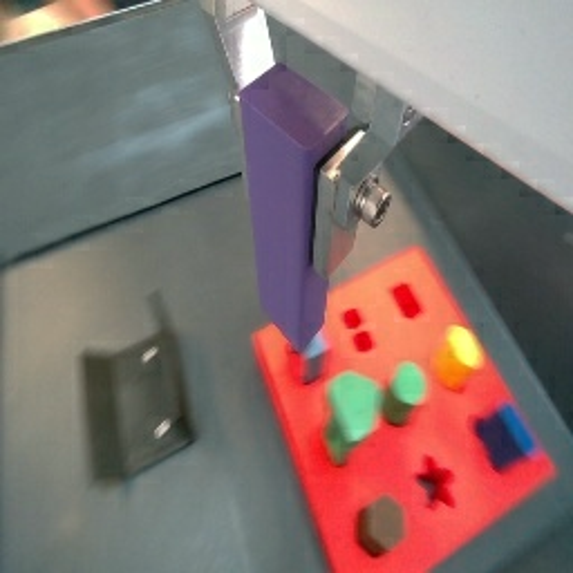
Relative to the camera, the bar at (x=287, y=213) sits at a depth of 13.9 cm.
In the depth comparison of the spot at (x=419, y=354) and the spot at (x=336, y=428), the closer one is the spot at (x=336, y=428).
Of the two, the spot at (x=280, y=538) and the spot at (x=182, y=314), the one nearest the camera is the spot at (x=280, y=538).
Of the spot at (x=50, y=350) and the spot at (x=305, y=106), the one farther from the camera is the spot at (x=50, y=350).
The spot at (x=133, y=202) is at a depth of 54.7 cm.
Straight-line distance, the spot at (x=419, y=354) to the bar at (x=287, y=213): 30.8 cm.
